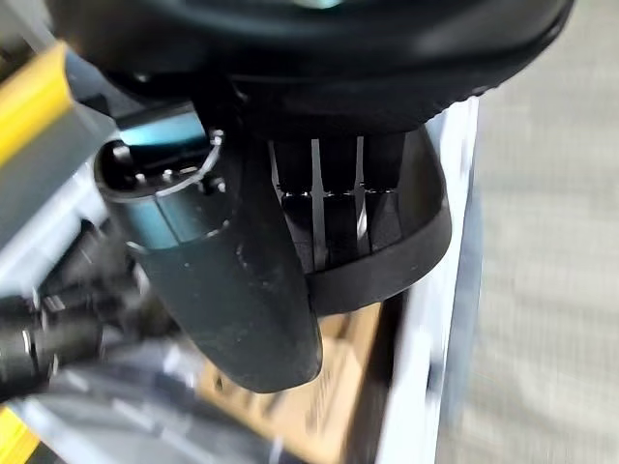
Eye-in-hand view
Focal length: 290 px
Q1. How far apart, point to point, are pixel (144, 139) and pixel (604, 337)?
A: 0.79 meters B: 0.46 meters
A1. A

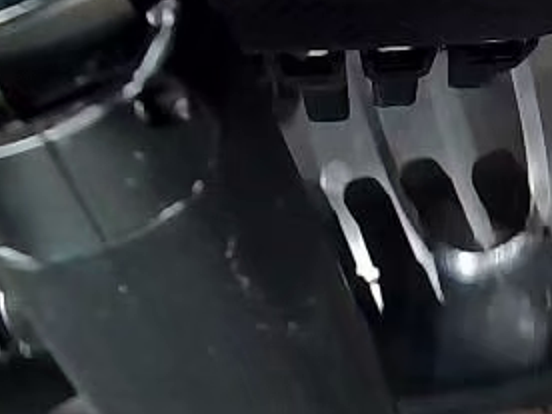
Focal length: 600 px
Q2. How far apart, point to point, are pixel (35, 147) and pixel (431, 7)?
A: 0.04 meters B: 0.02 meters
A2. A

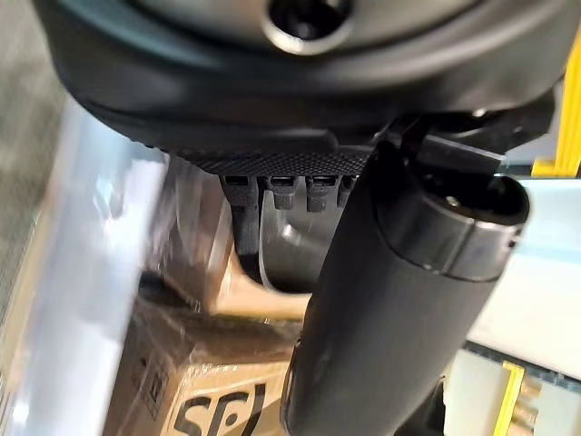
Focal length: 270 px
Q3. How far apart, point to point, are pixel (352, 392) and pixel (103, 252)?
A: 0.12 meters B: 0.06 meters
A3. A

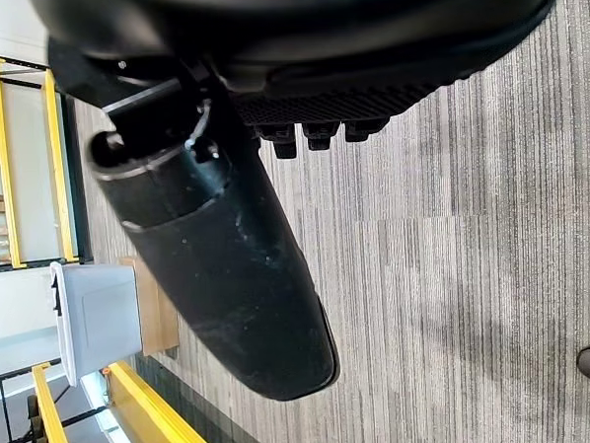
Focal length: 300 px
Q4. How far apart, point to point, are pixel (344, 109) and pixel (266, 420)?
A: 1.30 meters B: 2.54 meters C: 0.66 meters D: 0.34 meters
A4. A

